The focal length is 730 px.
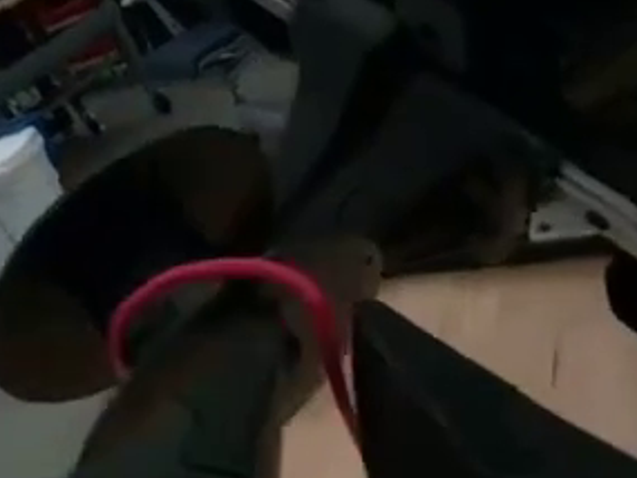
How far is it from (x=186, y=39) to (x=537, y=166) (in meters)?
3.046

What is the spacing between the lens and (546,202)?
0.176 m

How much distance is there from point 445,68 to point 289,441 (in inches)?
15.03

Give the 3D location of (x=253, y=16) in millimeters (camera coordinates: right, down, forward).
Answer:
(-21, -72, 230)

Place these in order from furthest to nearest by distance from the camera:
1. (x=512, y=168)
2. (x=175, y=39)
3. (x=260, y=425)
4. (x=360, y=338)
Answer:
(x=175, y=39), (x=512, y=168), (x=360, y=338), (x=260, y=425)

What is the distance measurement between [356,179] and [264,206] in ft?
0.076

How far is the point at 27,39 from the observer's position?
363.7 cm

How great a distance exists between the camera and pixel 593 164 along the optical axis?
16.2cm

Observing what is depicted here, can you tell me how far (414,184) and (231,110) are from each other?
347.7 cm

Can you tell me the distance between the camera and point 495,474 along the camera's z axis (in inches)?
2.47

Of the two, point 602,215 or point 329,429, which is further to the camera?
point 329,429

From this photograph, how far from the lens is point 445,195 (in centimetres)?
17.0

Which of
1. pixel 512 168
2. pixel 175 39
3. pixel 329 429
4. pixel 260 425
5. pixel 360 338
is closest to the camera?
pixel 260 425

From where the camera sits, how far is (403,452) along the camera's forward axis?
3.32 inches

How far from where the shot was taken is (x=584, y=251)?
551 millimetres

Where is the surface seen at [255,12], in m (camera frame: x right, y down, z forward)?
(-0.020, -0.072, 0.226)

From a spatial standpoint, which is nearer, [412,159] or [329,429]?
[412,159]

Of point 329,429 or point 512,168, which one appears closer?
point 512,168

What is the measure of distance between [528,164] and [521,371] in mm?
347

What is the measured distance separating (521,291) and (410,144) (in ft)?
1.330

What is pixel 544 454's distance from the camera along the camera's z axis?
6.6 centimetres

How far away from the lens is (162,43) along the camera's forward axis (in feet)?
10.685

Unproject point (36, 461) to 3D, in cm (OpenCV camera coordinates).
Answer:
(-75.0, 59.1, 188.6)
